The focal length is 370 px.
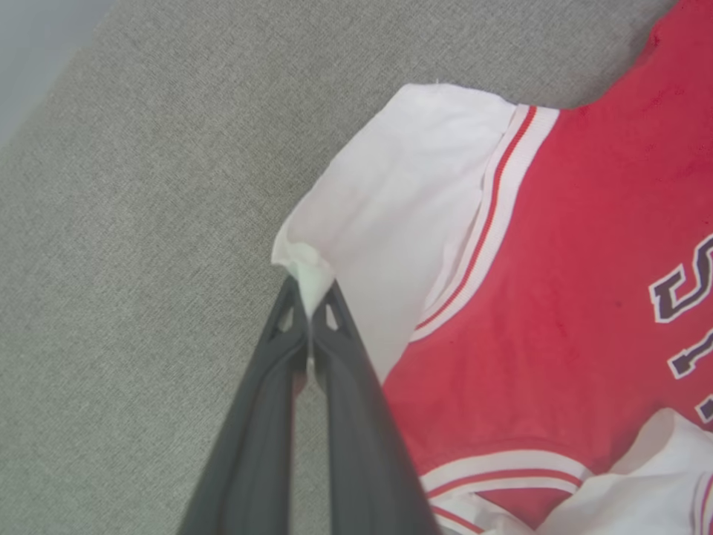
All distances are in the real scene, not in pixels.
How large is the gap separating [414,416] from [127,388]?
155mm

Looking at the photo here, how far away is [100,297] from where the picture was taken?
0.190 m

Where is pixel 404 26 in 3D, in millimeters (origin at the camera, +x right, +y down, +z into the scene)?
(25, -124, 184)

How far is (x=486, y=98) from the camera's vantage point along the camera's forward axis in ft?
0.596

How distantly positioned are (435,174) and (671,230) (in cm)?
12.1

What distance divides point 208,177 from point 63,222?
0.298ft

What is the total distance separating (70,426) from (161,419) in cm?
5.7

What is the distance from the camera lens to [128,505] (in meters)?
0.194

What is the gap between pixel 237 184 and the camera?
18.6 centimetres

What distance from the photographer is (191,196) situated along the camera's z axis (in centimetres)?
18.7

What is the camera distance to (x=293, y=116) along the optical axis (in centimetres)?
18.5

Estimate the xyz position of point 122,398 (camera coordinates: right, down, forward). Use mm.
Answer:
(-129, 73, 191)

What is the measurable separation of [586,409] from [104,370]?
256 mm

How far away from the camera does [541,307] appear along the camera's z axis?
0.619ft

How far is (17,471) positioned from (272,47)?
0.936 ft

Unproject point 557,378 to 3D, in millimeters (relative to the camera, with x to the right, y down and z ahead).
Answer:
(100, 56, 189)

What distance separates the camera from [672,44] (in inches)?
7.12

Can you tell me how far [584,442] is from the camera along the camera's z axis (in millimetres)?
193
